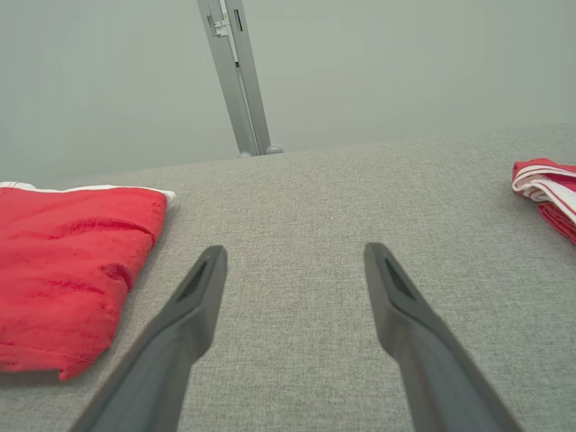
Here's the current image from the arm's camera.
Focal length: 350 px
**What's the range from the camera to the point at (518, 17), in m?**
0.590 metres

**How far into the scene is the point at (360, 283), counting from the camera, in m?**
0.221 metres

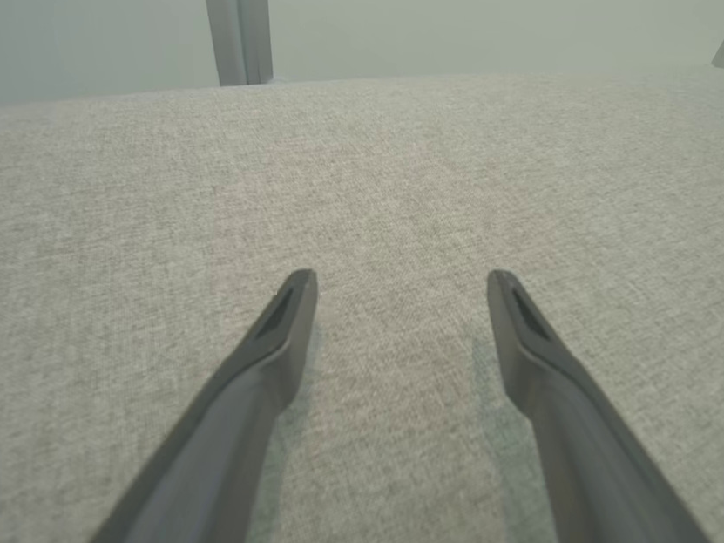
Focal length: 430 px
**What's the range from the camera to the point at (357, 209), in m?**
0.155 metres

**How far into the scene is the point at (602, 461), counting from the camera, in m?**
0.059 metres

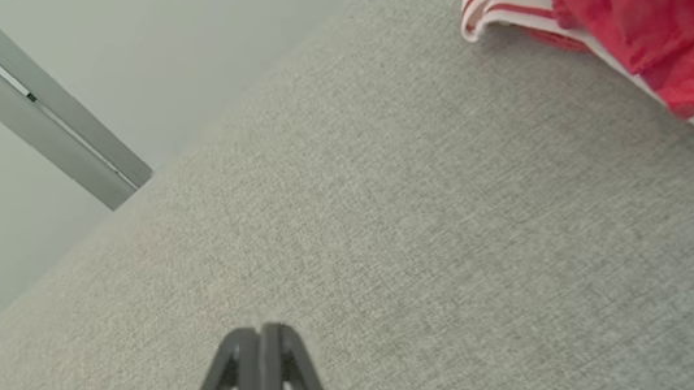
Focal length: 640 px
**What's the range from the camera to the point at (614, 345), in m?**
0.167 metres

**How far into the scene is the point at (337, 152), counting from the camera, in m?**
0.288 metres

